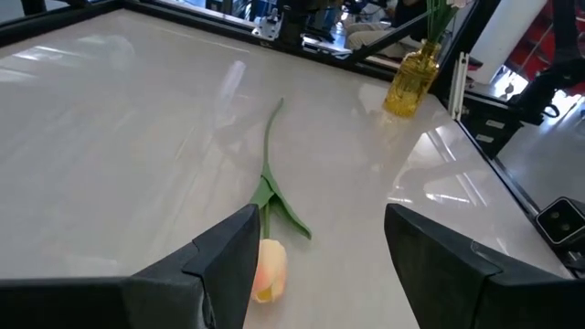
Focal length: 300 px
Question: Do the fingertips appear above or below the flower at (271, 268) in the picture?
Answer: The fingertips appear above the flower at (271, 268) in the picture.

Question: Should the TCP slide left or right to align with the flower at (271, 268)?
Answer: Left for the flower at (271, 268).

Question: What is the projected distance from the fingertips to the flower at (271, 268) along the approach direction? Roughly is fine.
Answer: Around 7 centimetres to go.

